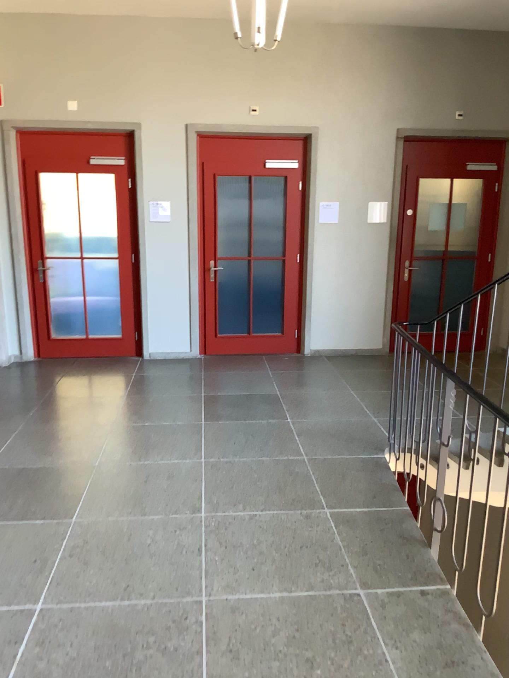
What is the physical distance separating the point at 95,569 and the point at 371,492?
5.23 ft

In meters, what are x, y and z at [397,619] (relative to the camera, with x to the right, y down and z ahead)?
(0.59, 1.18, 2.29)

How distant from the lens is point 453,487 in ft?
8.09

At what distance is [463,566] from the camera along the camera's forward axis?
2.37 m

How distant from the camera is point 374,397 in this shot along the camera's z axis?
4.97 metres

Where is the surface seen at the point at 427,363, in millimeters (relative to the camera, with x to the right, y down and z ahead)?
(955, 173, 3084)

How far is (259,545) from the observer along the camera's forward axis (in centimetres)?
277

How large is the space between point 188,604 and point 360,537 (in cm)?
96

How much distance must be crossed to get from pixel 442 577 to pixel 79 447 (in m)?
2.48

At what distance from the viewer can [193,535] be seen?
286cm

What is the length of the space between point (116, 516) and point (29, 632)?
0.86m

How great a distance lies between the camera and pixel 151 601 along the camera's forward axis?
2.37m

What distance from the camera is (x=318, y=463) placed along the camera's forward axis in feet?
12.1

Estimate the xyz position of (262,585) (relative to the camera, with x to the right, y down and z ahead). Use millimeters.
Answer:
(40, 1126, 2482)

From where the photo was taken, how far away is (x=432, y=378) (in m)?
3.02

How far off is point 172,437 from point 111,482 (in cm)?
75

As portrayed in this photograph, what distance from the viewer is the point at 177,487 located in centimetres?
335
